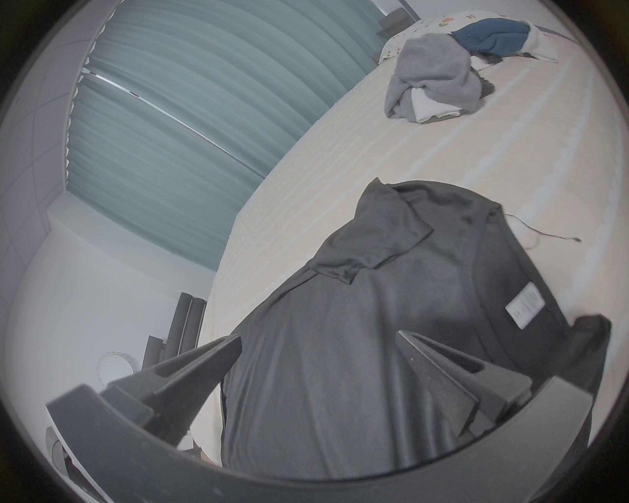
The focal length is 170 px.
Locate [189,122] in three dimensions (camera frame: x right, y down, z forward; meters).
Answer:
(-0.985, -1.023, 0.943)

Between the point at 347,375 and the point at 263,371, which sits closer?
the point at 347,375

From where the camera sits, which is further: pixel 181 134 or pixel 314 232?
pixel 181 134

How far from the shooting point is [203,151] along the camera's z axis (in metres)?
1.141

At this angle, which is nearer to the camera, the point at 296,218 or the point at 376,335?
the point at 376,335

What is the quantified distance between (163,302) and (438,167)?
2718 millimetres

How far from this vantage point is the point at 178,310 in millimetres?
1663

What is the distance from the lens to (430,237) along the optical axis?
0.152m

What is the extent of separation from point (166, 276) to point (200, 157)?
153.9cm

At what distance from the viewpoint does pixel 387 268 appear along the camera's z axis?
176 millimetres

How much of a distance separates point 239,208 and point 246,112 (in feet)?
2.930

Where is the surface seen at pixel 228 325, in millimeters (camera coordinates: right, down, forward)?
(-255, 218, 447)

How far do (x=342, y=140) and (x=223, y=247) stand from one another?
1.973 meters

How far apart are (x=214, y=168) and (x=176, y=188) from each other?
0.487 m

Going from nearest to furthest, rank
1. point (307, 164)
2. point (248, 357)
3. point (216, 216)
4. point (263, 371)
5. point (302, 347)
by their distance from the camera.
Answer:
point (302, 347)
point (263, 371)
point (248, 357)
point (307, 164)
point (216, 216)

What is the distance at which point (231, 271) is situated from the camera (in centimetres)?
66.1

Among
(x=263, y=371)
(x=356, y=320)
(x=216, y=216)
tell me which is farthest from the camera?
(x=216, y=216)

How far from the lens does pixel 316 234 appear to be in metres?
0.313

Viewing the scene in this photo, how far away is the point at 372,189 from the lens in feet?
0.698

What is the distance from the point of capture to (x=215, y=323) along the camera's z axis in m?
0.546

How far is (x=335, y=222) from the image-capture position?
0.285 metres

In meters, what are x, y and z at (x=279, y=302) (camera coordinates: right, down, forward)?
(-0.061, 0.091, 0.295)

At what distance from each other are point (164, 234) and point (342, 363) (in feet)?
7.987
